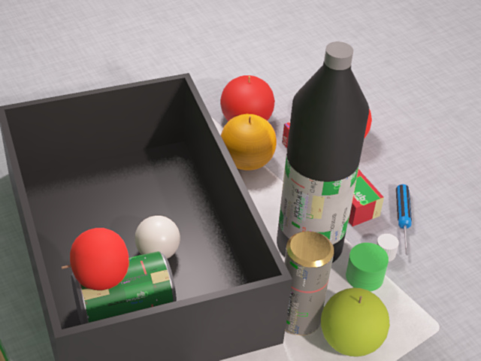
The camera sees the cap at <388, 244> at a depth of 1162mm.
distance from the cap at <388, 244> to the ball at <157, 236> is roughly 297mm
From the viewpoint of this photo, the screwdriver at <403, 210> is 1215mm away.
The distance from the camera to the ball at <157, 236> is 1112mm.
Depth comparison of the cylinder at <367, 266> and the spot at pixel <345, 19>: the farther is the spot at pixel <345, 19>.
